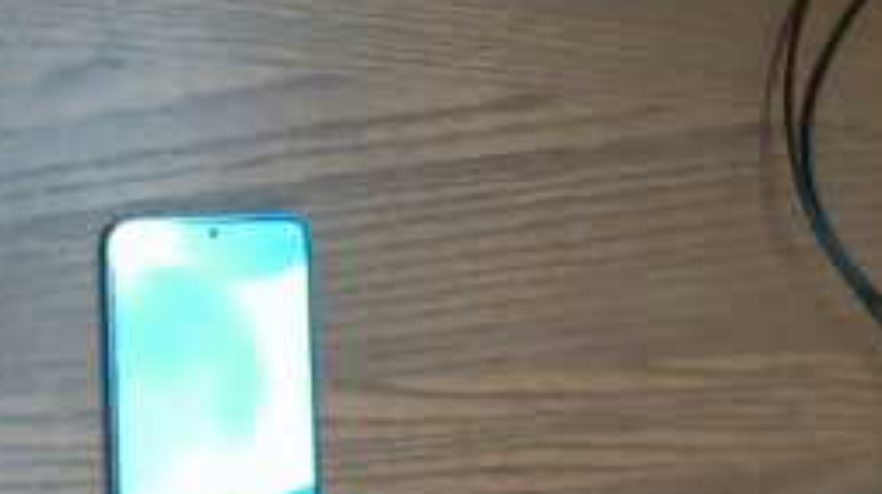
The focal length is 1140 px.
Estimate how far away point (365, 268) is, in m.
0.453
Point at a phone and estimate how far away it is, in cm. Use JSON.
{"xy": [211, 327], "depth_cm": 41.0}
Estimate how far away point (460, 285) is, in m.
0.474
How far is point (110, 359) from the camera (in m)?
0.393
